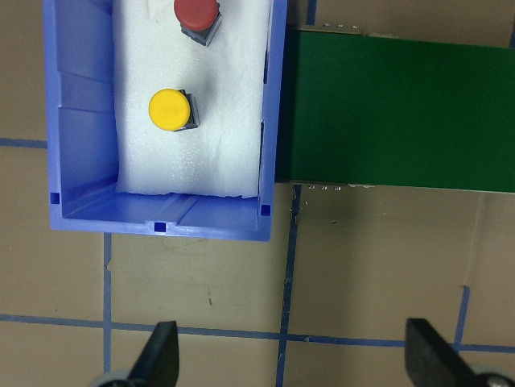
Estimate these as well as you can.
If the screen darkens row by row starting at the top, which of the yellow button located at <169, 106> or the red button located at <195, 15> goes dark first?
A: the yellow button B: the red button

B

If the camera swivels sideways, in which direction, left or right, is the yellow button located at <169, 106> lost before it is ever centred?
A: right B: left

A

